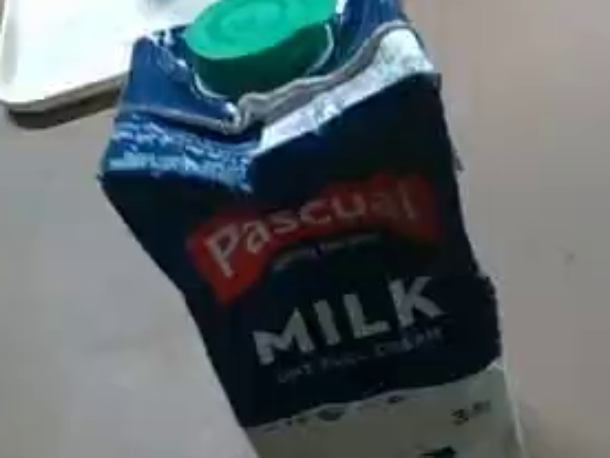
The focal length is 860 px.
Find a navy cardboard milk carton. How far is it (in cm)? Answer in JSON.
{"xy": [281, 173], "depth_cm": 16.3}
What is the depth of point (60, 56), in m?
0.565
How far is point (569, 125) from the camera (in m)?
0.431
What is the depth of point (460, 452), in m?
0.241
